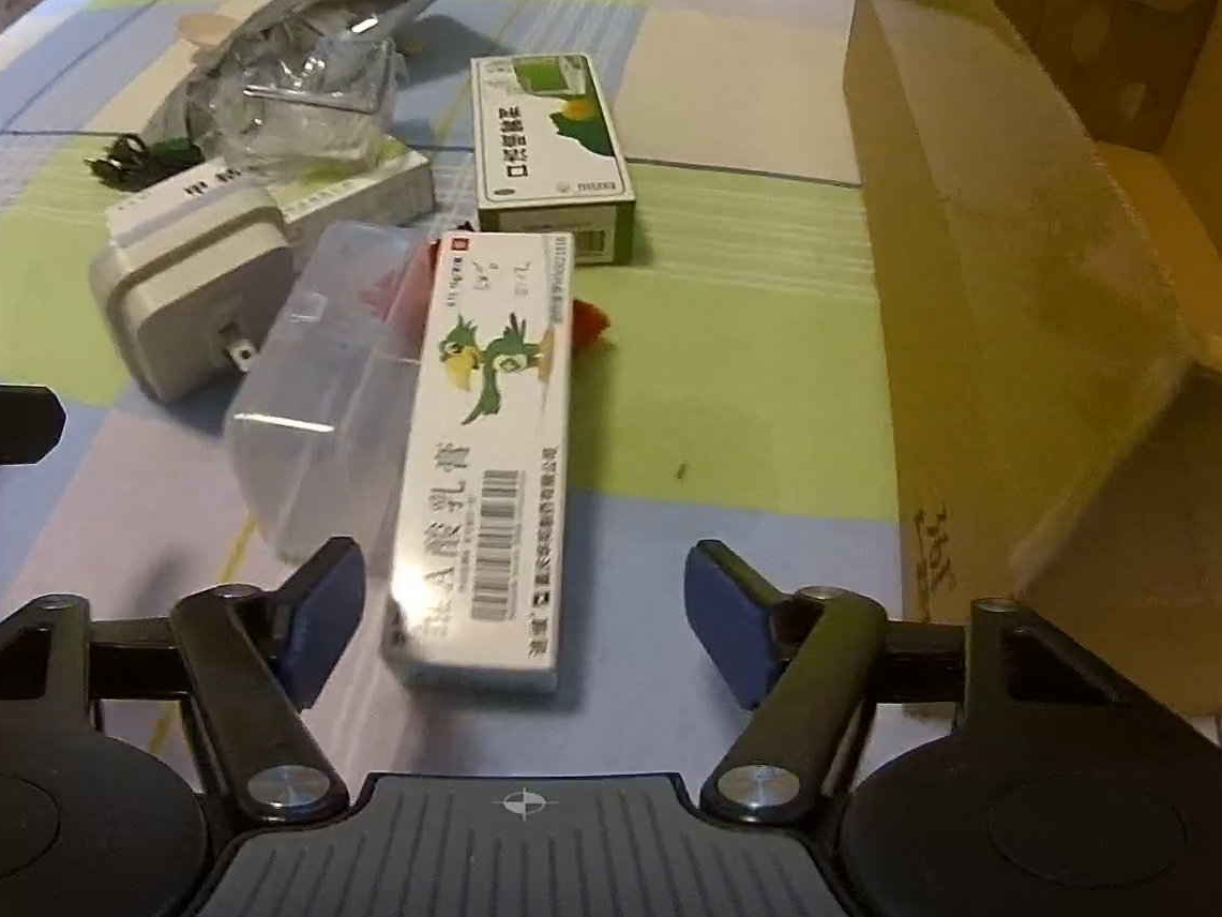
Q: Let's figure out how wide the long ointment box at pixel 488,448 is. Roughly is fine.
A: approx. 4 centimeters
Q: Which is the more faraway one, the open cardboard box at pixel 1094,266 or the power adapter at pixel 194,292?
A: the power adapter
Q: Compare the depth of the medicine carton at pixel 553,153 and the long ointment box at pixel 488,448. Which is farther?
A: the medicine carton
